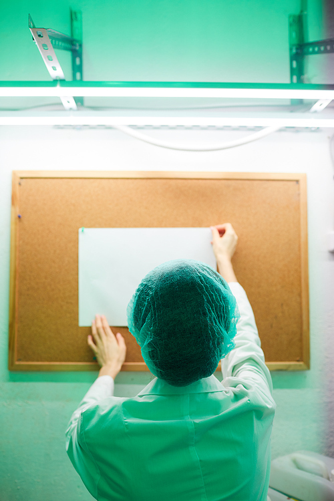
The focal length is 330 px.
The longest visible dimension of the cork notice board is 90.7 cm.
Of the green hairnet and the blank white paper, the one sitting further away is the blank white paper.
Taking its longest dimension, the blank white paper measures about 44.0 cm.
